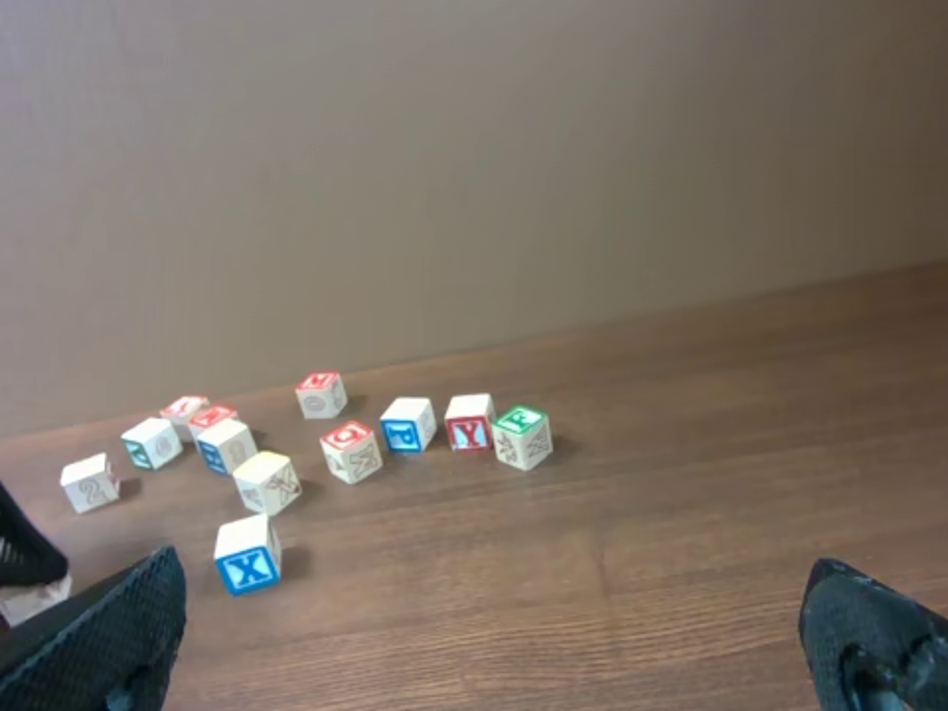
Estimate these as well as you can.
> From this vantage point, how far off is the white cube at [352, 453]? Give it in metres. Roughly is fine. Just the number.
0.45
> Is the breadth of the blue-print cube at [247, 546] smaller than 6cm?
yep
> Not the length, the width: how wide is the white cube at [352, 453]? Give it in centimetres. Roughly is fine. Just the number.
4
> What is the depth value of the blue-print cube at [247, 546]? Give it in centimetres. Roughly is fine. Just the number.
37
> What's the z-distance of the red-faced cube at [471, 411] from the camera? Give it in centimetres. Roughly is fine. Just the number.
46
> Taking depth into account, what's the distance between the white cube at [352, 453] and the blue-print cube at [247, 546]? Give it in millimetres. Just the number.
104
